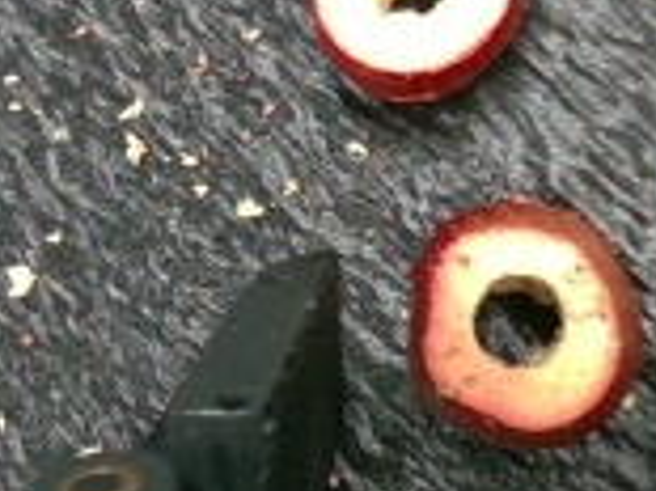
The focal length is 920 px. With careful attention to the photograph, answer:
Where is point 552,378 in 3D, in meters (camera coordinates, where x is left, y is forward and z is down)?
(-0.027, 0.106, 0.016)

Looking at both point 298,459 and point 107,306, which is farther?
point 107,306

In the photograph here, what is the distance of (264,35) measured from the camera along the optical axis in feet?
0.456

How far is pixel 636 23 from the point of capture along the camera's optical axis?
12.5 cm

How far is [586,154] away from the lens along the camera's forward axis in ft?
0.413

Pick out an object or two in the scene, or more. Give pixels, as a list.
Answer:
- cored fruit ring (526,323)

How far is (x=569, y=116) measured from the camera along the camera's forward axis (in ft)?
0.417

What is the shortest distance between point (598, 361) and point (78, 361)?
0.246 ft

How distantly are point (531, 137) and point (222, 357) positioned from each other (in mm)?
66

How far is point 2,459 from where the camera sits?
0.451 feet

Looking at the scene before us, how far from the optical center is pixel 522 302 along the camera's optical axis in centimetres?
11.9

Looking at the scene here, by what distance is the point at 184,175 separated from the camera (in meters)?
0.139

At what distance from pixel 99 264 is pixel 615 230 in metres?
0.074

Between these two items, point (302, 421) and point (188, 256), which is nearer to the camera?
point (302, 421)

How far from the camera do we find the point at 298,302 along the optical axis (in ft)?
0.292

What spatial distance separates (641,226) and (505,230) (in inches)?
1.02

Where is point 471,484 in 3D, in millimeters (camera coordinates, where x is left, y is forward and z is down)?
(-20, 123, 32)

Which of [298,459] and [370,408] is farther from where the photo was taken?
[370,408]
